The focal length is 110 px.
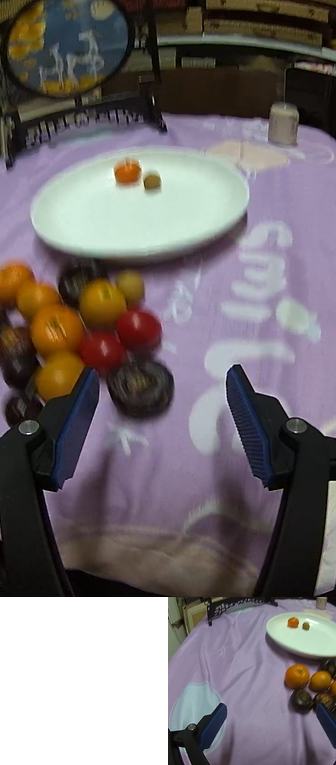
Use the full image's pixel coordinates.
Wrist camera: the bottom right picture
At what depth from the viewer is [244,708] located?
18.5cm

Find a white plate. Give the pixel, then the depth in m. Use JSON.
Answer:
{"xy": [325, 647], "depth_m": 0.242}

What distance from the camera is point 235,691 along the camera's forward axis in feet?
0.680

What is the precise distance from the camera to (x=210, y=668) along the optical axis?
262 millimetres

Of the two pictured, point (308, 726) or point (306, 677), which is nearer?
point (308, 726)

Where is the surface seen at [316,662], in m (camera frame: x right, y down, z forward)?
(0.145, -0.040, 0.220)

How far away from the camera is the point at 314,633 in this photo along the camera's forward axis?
28.7cm

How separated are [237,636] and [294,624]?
188 mm

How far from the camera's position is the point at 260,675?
222 millimetres

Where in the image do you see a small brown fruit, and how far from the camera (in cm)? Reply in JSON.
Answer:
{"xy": [306, 625], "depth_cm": 29.3}

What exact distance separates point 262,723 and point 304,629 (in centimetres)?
31.0

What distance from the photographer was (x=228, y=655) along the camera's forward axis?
0.280 metres

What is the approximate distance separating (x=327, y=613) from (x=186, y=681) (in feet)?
2.196

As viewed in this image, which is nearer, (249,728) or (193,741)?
(193,741)

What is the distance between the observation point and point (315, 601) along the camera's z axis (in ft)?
1.807

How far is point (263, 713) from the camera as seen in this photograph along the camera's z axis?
174mm

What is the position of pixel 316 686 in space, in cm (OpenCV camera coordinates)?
(11.0, 1.2, 17.0)

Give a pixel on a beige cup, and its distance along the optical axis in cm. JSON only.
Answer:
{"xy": [321, 601], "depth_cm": 41.8}
